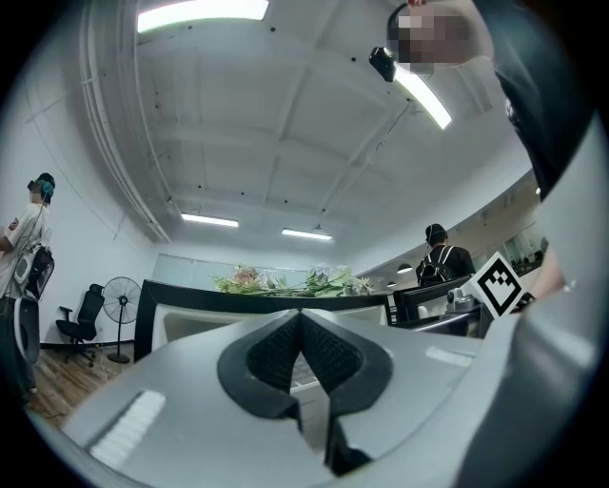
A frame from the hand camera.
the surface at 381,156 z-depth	2.55 m.
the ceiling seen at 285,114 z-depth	1.91 m.
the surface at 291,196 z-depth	3.68 m.
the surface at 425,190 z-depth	2.65 m.
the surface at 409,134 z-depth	1.98 m.
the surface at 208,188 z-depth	3.13 m.
